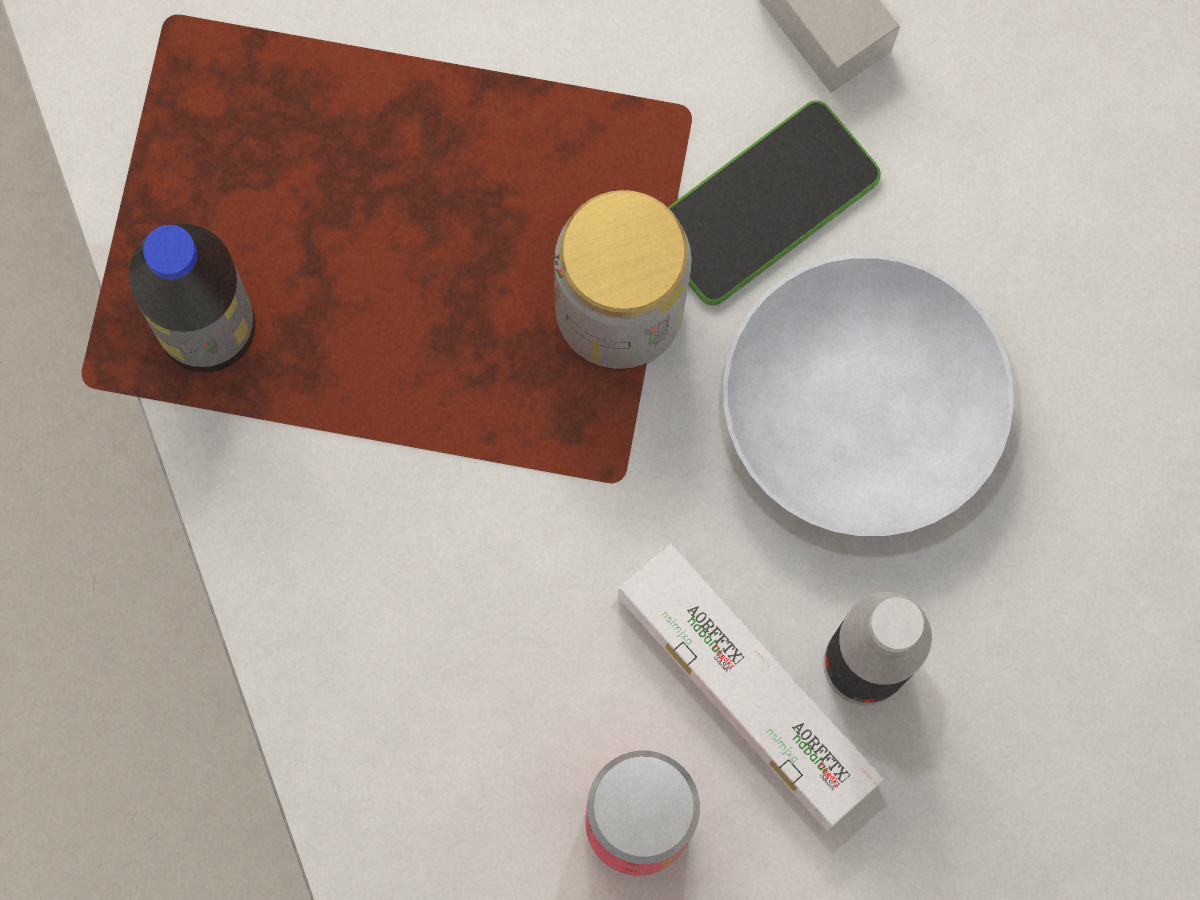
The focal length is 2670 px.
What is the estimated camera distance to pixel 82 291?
8.283 ft

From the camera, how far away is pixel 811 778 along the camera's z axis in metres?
1.649

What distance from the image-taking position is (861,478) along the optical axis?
1.722 meters

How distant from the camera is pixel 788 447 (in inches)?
67.83

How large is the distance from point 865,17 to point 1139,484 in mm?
352

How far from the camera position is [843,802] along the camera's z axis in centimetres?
164.6

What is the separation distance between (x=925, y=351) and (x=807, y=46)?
217 millimetres

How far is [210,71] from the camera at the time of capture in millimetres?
1779

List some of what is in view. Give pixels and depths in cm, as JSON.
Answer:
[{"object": "jar", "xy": [621, 279], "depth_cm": 161.5}, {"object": "bowl", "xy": [868, 394], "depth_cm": 173.5}]

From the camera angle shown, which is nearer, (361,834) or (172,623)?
(361,834)

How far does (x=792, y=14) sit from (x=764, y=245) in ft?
0.500

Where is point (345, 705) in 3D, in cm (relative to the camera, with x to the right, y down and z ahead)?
(-16.1, 16.2, 169.1)

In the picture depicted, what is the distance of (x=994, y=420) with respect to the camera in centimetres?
170.3

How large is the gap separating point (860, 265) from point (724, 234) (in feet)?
0.311

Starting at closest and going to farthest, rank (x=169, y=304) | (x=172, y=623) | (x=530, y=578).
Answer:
(x=169, y=304) → (x=530, y=578) → (x=172, y=623)

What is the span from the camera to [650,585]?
65.88 inches

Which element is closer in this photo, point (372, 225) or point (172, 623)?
point (372, 225)

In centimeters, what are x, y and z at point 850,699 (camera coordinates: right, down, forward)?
(15.8, 15.7, 168.6)
